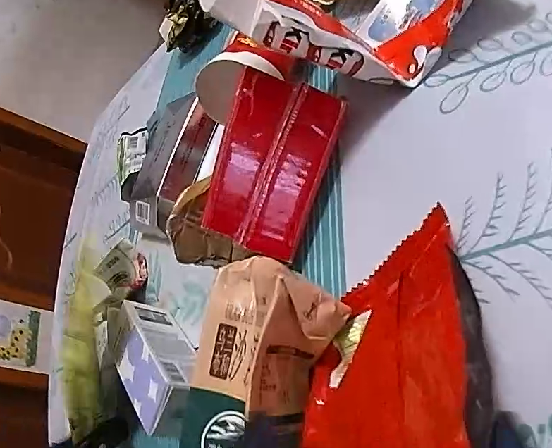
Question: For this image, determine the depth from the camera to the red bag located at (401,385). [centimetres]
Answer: 11.3 cm

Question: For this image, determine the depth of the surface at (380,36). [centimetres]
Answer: 21.2 cm

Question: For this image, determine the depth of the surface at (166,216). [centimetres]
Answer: 29.9 cm

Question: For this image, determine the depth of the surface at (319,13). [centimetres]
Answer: 18.1 cm

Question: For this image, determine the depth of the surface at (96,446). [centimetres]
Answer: 23.1 cm

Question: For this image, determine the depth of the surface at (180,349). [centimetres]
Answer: 23.1 cm

